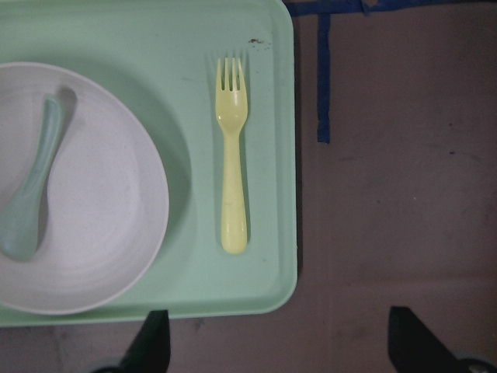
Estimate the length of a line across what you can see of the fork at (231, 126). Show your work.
Physical size ≈ 16.1 cm
Opposite edges: (231, 58), (231, 252)
Size in the image = 252 - 58 = 194 px
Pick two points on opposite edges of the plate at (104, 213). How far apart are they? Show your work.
Physical size ≈ 19.1 cm
Opposite edges: (84, 77), (84, 310)
Size in the image = 310 - 77 = 233 px
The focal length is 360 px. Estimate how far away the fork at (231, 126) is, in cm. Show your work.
Depth = focal length × physical size / size in the image = 360 × 16.1 / 194 = 29.9 cm
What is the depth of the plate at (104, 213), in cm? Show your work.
Depth = focal length × physical size / size in the image = 360 × 19.1 / 233 = 29.5 cm
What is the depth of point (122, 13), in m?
0.276
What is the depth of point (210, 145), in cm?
29.9
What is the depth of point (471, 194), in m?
0.315
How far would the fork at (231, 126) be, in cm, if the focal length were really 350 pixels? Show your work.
Depth = focal length × physical size / size in the image = 350 × 16.1 / 194 = 29.0 cm
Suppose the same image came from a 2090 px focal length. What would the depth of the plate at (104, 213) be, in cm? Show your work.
Depth = focal length × physical size / size in the image = 2090 × 19.1 / 233 = 171.3 cm
